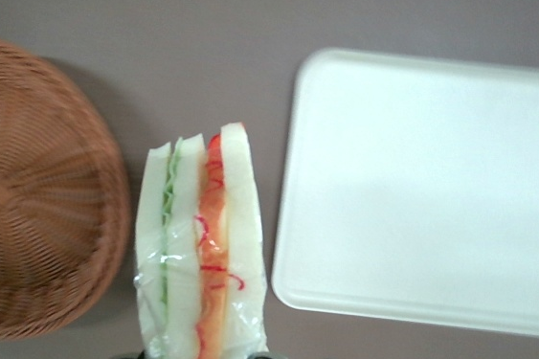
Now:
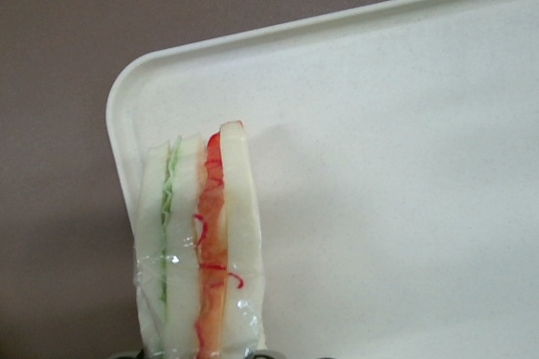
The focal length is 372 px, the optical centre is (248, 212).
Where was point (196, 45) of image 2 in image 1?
[366, 58]
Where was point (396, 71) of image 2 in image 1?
[462, 108]
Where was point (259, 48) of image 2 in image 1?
[397, 71]
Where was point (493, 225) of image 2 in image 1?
[480, 205]
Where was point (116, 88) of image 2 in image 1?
[314, 66]
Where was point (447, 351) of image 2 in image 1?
[432, 266]
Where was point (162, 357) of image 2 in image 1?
moved
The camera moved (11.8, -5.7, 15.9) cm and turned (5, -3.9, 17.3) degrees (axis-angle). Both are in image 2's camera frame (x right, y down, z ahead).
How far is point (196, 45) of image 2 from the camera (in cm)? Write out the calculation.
Match in image 1: (366, 58)
Lens distortion: small
Without the rotation = (366, 58) rotated by (-5, 3.9, -17.3) degrees = (343, 61)
Parallax in x = 343 - 196 = 147 px
Pixels from centre = 343 - 248 = 95 px
Depth = (focal length * move right - pixels from centre * move ahead) / parallax = (372 * 11.8 - 95 * 15.9) / 147 = (4389.6 - 1510.5) / 147 = 2879.1 / 147 = 19.6 cm
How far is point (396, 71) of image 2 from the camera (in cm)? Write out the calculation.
Match in image 1: (462, 108)
Lens distortion: small
Without the rotation = (462, 108) rotated by (-5, 3.9, -17.3) degrees = (453, 76)
Parallax in x = 453 - 396 = 57 px
Pixels from centre = 453 - 248 = 205 px
Depth = (focal length * move right - pixels from centre * move ahead) / parallax = (372 * 11.8 - 205 * 15.9) / 57 = (4389.6 - 3259.5) / 57 = 1130.1 / 57 = 19.8 cm
